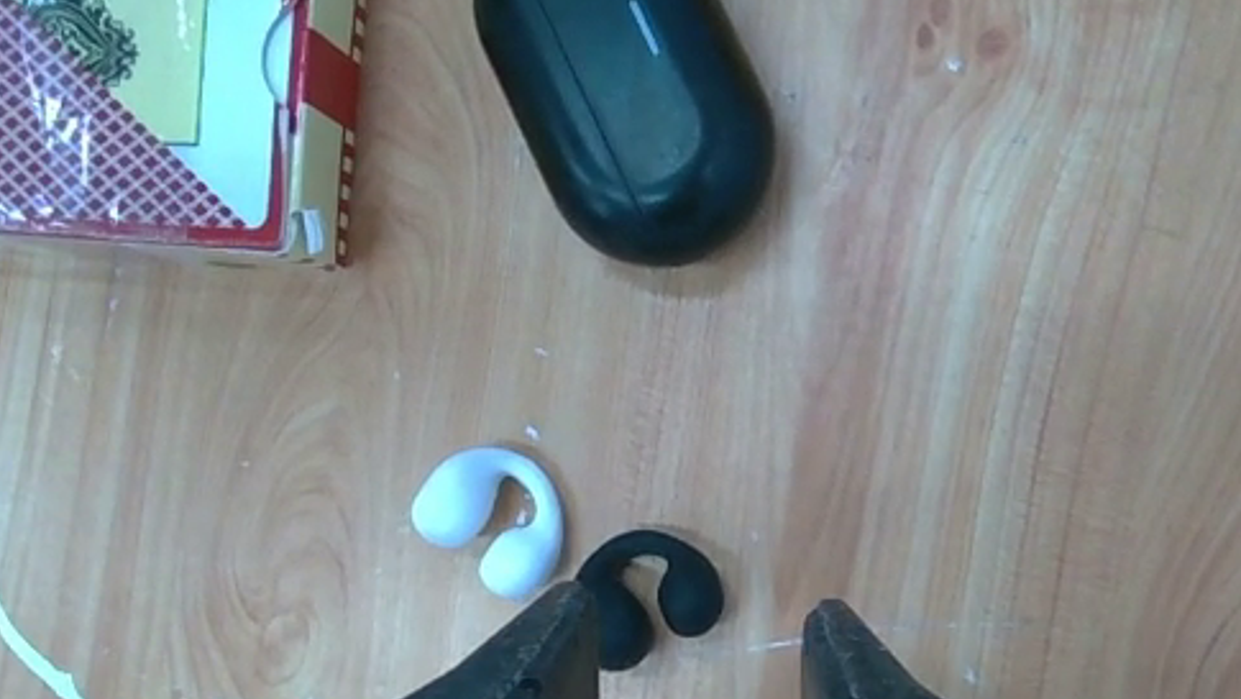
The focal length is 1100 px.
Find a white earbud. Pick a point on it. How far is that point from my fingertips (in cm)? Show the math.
Where the fingertips would meet: at (694, 619), depth: about 14.9 cm
White earbud: at (451, 505), depth: about 19.3 cm
Forward = object depth - fingertip depth = 19.3 - 14.9 = 4.4 cm
Right of the fingertips: about -4.4 cm
Down from the fingertips: about -1.4 cm
Distance = sqrt(forward^2 + right^2 + down^2) = sqrt(4.4^2 + (-4.4)^2 + (-1.4)^2) = 6.4 cm
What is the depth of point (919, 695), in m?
0.105
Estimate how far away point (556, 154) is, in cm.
18.0
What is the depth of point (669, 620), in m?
0.191
